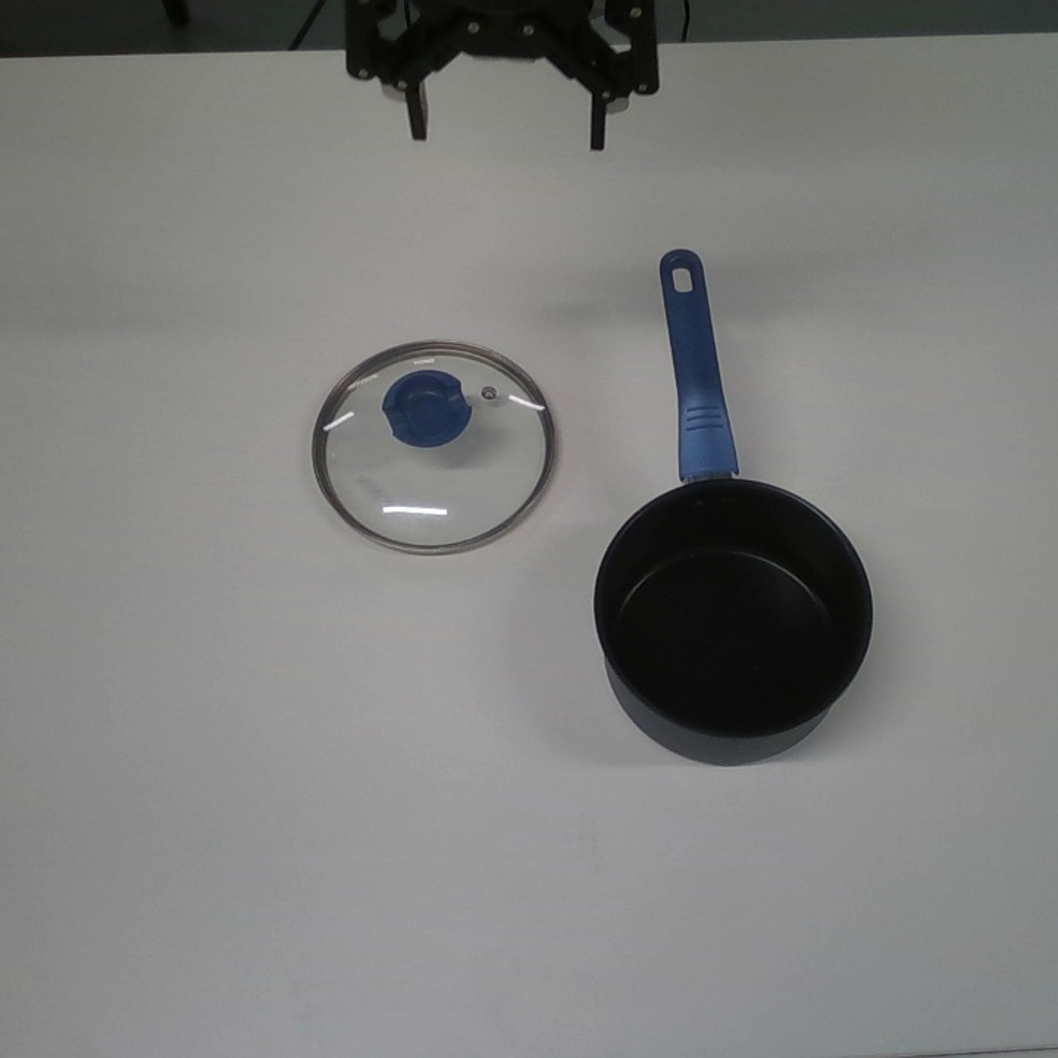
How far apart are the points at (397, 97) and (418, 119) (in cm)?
1.6
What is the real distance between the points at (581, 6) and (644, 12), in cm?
2.9
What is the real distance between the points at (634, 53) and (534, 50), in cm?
4.8
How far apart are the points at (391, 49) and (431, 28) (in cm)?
2.4
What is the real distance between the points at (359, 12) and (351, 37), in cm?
1.7
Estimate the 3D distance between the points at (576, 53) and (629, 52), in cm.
2.7
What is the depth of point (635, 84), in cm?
64.7
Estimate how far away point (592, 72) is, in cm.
64.1
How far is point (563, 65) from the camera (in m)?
0.63
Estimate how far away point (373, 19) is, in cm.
61.2
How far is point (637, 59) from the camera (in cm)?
63.2
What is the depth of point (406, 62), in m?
0.64
